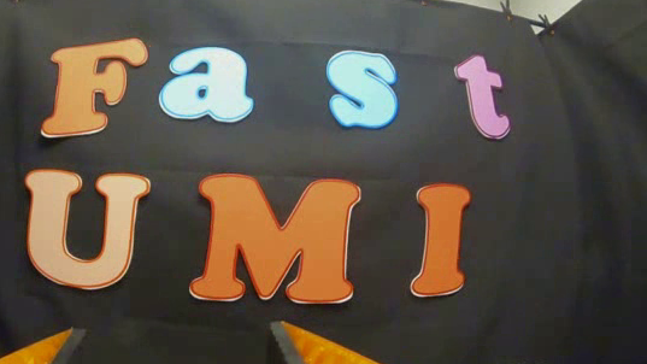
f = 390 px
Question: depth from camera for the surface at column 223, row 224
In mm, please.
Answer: Somewhere near 778 mm.

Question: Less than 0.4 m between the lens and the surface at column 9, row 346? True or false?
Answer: False

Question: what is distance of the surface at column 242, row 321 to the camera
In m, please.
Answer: Maybe 0.759 m.

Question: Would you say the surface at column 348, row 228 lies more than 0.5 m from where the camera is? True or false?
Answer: True

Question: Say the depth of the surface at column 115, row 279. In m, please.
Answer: I'd estimate 0.721 m.

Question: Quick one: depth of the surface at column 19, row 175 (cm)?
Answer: Estimated at 70.5 cm.

